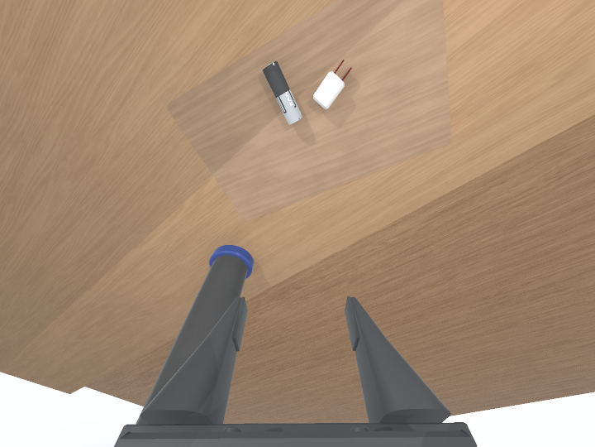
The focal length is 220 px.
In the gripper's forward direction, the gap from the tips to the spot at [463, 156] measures 26.2 centimeters.
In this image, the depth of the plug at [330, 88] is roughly 27.5 centimeters.
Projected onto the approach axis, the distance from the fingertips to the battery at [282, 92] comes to 25.2 centimeters.
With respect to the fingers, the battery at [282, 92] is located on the left.
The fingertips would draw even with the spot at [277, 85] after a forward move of 25.2 centimeters.
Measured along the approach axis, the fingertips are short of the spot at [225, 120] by 27.6 centimeters.
